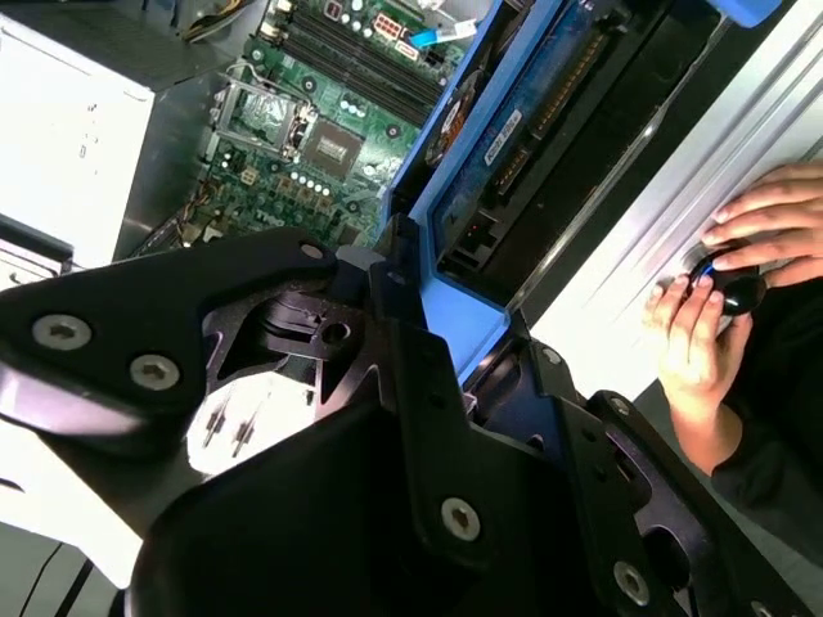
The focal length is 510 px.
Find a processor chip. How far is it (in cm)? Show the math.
Location: (332, 148)
Edge pixels: (309, 137), (355, 161)
Size in pixels = sqrt((355 - 309)^2 + (161 - 137)^2) = 52 px
True size ≈ 4.2 cm
Depth = focal length * true size / size in pixels = 510 * 4.2 / 52 = 41.2 cm
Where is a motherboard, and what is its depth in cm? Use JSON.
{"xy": [329, 97], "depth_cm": 40.5}
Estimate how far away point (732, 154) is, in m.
0.45
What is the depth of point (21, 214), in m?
0.31
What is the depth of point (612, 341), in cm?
55.1
